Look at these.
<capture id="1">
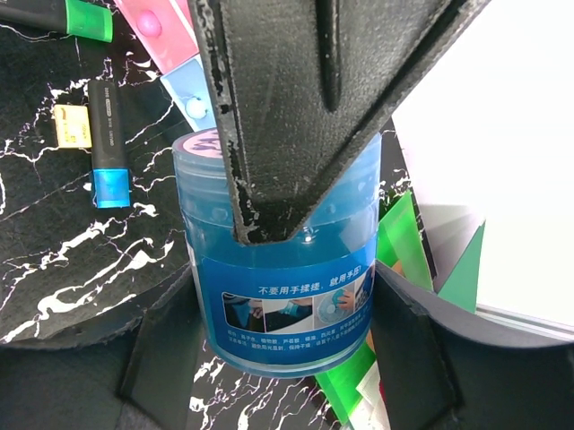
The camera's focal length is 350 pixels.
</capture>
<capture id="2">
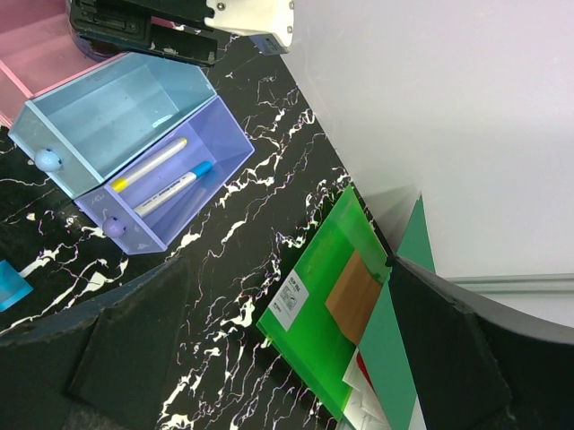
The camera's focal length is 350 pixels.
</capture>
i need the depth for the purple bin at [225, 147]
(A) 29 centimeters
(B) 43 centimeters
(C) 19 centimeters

B

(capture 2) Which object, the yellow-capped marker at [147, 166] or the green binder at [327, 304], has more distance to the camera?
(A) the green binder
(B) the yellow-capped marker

A

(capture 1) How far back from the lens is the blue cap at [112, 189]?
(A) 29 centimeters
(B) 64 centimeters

A

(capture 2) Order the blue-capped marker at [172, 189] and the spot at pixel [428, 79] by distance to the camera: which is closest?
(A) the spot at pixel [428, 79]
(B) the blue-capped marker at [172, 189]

B

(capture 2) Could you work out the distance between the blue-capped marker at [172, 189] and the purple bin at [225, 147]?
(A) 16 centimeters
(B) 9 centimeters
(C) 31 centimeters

B

